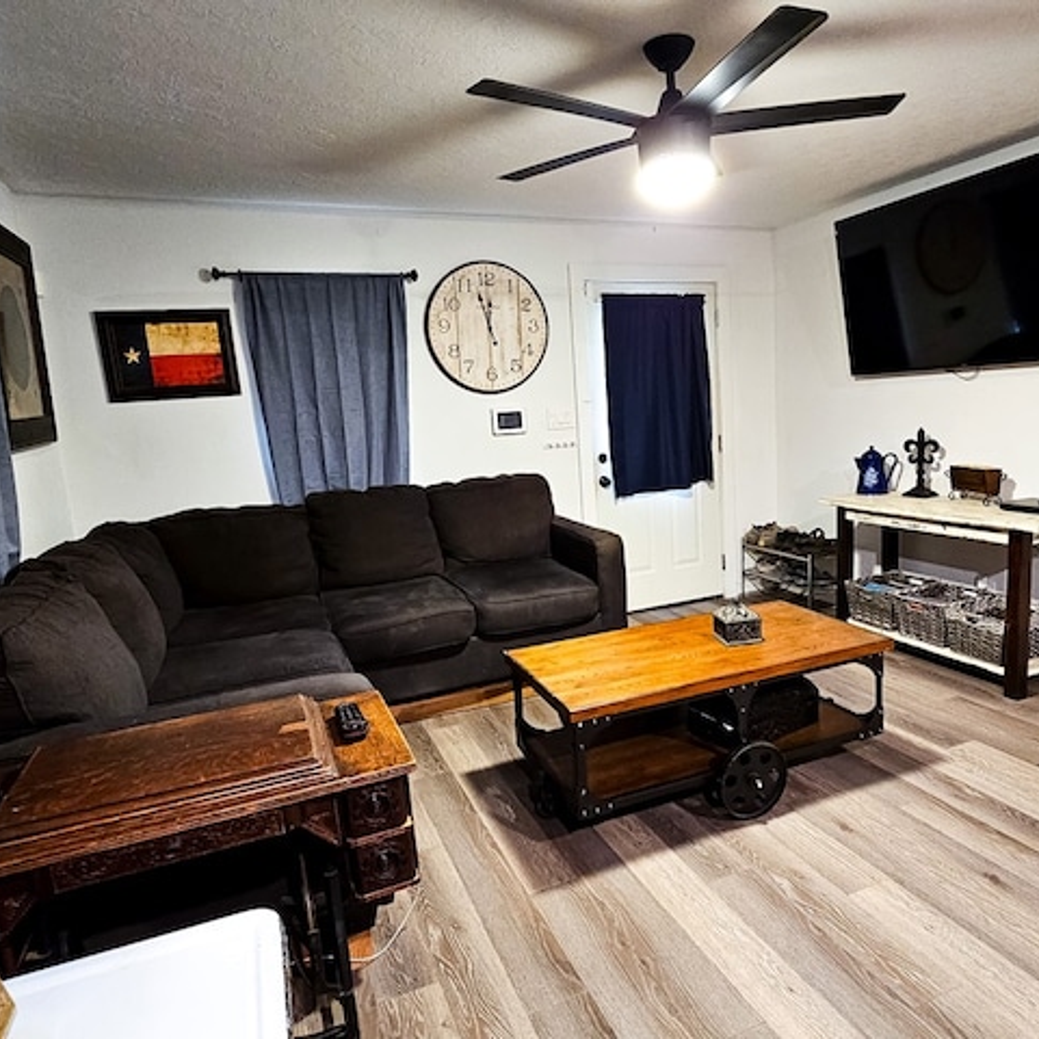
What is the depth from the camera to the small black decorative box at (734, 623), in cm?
259.4
